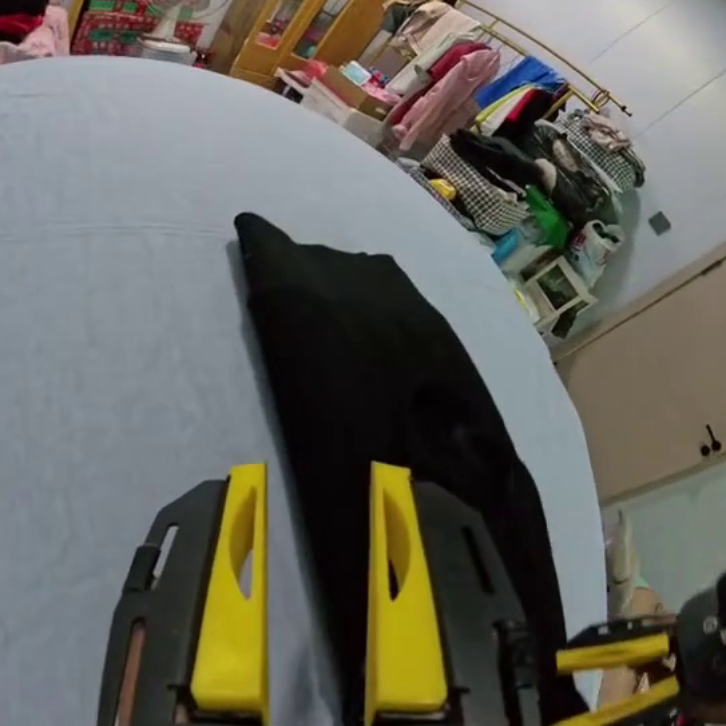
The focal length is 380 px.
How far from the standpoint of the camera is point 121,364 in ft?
0.59

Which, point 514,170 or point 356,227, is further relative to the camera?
point 514,170

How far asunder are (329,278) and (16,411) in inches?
8.95

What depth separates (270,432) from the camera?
0.21 m

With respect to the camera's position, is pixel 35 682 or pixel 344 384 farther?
pixel 344 384

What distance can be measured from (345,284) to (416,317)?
6.4 centimetres

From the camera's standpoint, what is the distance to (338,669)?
15.2 cm

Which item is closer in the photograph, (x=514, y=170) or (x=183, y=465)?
(x=183, y=465)

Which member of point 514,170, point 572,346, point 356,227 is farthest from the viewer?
point 572,346

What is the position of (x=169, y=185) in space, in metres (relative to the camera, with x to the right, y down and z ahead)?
(-0.158, -0.164, 0.290)

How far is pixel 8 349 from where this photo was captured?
14.5 centimetres

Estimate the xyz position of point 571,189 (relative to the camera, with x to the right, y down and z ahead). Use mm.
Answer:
(855, -765, 1411)

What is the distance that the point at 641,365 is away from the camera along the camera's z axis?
162.9 centimetres

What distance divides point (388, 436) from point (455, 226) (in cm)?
55.8

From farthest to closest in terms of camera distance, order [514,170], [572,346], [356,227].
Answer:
[572,346]
[514,170]
[356,227]

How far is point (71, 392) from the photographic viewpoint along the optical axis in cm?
15.5

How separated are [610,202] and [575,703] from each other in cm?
182.5

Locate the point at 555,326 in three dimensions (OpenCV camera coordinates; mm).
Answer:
(911, -212, 1718)

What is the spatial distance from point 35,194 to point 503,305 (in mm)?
591

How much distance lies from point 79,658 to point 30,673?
24 mm

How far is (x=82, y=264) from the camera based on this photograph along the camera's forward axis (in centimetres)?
20.0

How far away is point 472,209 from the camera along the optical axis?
135.7 cm

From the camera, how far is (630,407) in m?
1.66
